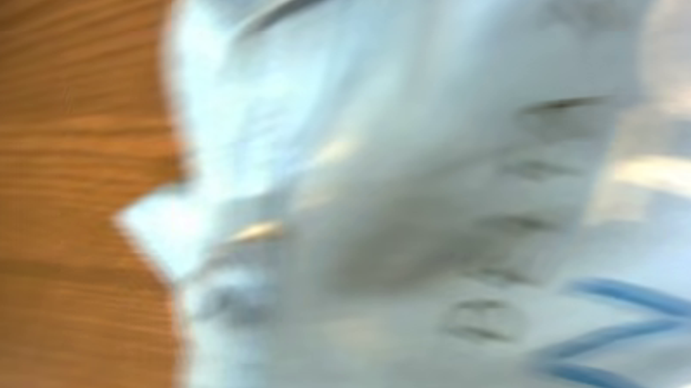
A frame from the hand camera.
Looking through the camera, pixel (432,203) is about 0.21 metres away.
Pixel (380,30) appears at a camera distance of 0.20 metres.
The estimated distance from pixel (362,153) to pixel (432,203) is 0.03 metres.
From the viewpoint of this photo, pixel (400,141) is 0.21 metres away.
